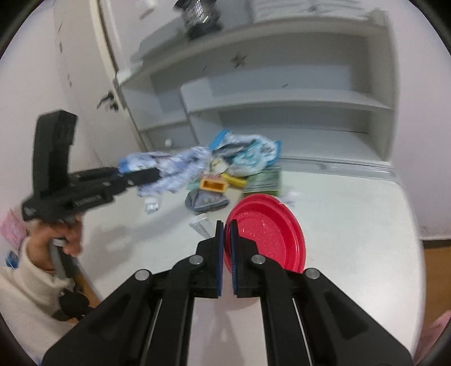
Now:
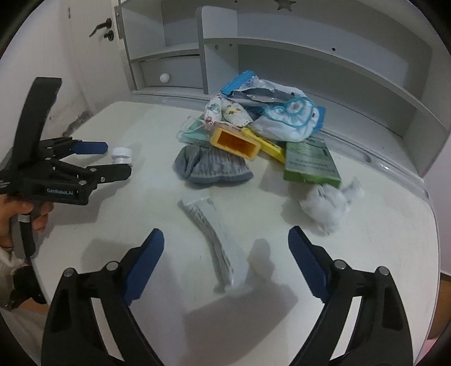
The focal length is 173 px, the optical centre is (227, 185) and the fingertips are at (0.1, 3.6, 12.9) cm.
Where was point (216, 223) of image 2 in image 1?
[209, 229]
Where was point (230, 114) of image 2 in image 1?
[214, 166]
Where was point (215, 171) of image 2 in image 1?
[206, 202]
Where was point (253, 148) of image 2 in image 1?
[223, 186]
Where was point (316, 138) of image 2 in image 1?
[273, 167]
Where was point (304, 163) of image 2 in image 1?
[255, 187]
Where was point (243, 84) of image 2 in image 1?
[221, 141]
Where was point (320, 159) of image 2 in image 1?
[269, 181]
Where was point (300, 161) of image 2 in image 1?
[253, 185]
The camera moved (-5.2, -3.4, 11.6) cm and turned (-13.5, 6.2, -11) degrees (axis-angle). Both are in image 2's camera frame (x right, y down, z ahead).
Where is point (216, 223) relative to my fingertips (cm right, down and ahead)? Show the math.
Same point in image 1: (209, 229)
Lens distortion: small
Corrected for the turn = (209, 229) rotated by (13.5, -6.2, 11) degrees = (186, 182)
Shift in y = 182 - 223 = -41 px
Pixels from centre = 182 - 185 = -3 px
Depth = (focal length * move down - pixels from centre * move ahead) / shift = (173 * (-3.4) - (-3) * 11.6) / (-41) = (-588.2 - (-34.8)) / (-41) = -553.4 / (-41) = 13.5 cm
Right of the camera = (x - centre x) * depth / focal length = (216 - 227) * 13.5 / 173 = -0.9 cm
Down from the camera = (y - centre y) * depth / focal length = (223 - 185) * 13.5 / 173 = 3.0 cm
Offset = (right, down, depth) - fingertips = (-0.9, 3.0, 13.5) - (0.1, 3.6, 12.9) = (-1.0, -0.6, 0.6) cm
Between the fingers? maybe
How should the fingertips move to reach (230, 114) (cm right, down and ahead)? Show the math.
Same point in image 1: (214, 166)
Lens distortion: small
Corrected for the turn = (214, 166) rotated by (13.5, -6.2, 11) degrees = (202, 118)
Shift in x = 202 - 230 = -28 px
Pixels from centre = 202 - 227 = -25 px
Depth = (focal length * move right - pixels from centre * move ahead) / shift = (173 * (-5.2) - (-25) * 11.6) / (-28) = (-899.6 - (-290)) / (-28) = -609.6 / (-28) = 21.8 cm
Right of the camera: about 0.5 cm
Down from the camera: about -9.4 cm
Offset = (right, down, depth) - fingertips = (0.5, -9.4, 21.8) - (0.1, 3.6, 12.9) = (0.4, -13.0, 8.9) cm
Between the fingers? no
